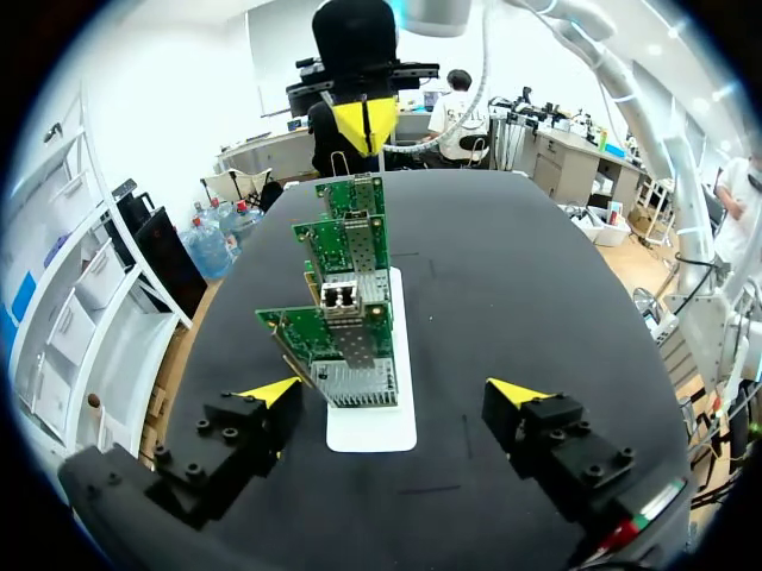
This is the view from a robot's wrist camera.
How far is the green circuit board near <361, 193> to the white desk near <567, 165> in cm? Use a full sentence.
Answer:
The Euclidean distance from the green circuit board near <361, 193> to the white desk near <567, 165> measures 193.3cm.
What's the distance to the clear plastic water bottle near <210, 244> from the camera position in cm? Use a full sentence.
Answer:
The estimated depth of the clear plastic water bottle near <210, 244> from the camera is 136.4cm.
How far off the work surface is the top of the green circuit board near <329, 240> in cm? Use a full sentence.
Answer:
Measured up from the work surface, the highest point of the green circuit board near <329, 240> is at 14.4cm.
